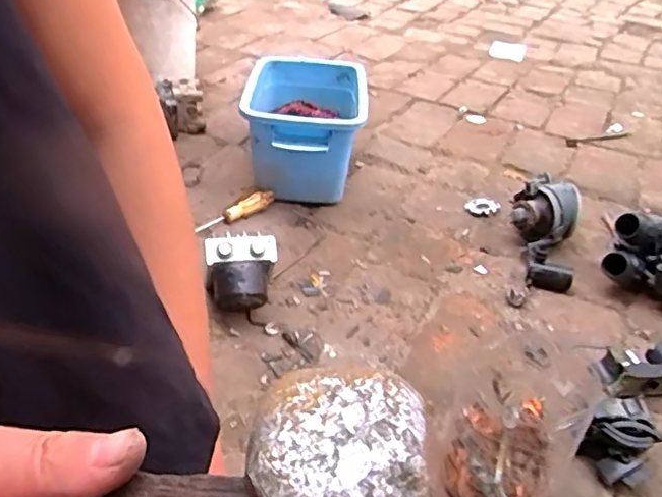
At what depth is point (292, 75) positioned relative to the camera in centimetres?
110.6

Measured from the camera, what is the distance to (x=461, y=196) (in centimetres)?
105.6

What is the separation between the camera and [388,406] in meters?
0.143

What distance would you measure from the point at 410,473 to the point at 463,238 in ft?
2.777

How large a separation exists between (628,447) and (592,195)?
1.971 feet

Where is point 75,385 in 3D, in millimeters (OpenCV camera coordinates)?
(-97, 52, 224)

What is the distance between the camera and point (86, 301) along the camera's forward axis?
0.706ft

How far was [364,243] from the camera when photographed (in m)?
0.918

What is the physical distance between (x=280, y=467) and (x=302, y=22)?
195.0 centimetres

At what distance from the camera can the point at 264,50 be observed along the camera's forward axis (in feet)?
5.495

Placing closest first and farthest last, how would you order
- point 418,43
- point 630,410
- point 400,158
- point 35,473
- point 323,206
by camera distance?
point 35,473, point 630,410, point 323,206, point 400,158, point 418,43

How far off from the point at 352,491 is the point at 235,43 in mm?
1711

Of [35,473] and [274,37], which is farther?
[274,37]

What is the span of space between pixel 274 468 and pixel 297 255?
738 mm

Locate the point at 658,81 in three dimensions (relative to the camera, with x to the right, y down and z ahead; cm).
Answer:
(88.7, -45.5, 166.4)

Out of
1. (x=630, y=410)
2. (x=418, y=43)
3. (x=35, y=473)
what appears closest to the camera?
(x=35, y=473)

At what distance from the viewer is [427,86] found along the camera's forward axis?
1518 mm

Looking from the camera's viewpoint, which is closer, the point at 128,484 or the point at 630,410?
the point at 128,484

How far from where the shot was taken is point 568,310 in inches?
32.31

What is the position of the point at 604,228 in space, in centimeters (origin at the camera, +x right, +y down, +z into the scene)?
(43.5, -3.3, 98.6)

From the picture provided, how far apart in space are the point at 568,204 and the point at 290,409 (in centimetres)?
85.6

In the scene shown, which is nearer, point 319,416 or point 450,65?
point 319,416

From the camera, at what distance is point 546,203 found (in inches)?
35.63
